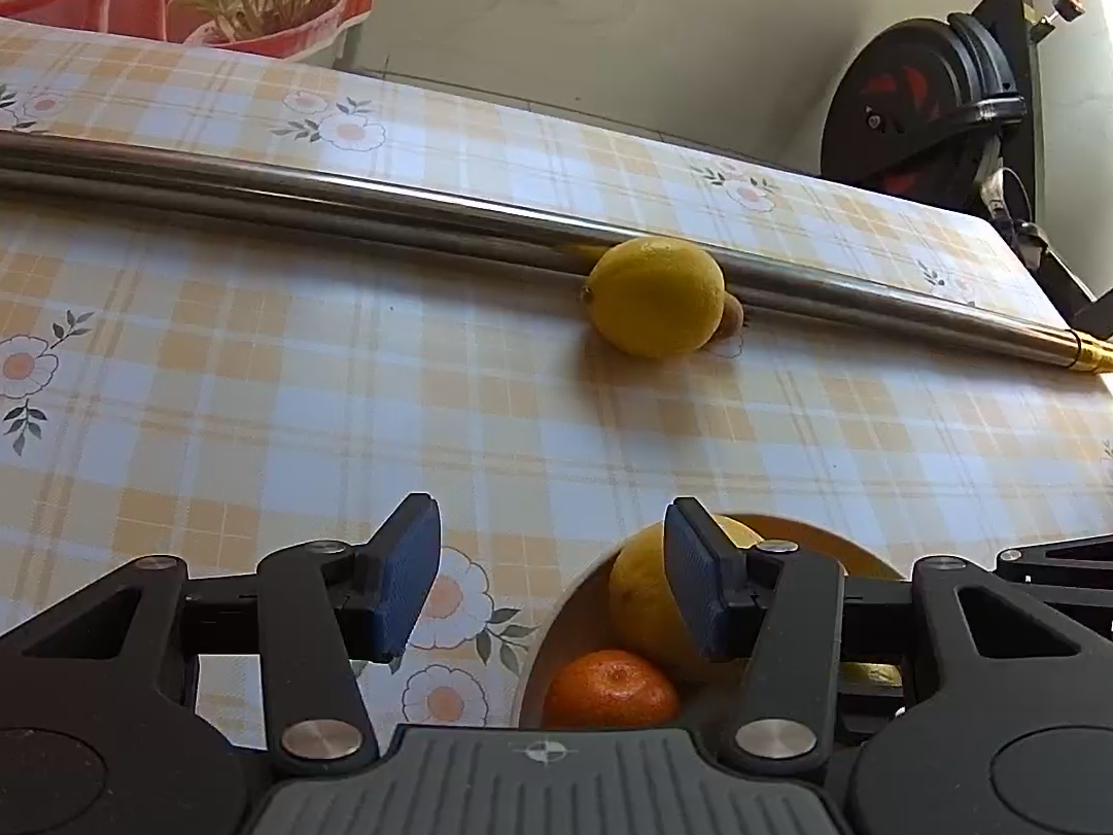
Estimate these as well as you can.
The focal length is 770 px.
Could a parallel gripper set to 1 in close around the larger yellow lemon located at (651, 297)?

Nope

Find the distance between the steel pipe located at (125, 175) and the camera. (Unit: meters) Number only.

0.300

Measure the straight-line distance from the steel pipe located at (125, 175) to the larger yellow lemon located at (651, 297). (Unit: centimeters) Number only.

23.9

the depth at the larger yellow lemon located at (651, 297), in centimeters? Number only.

32.5

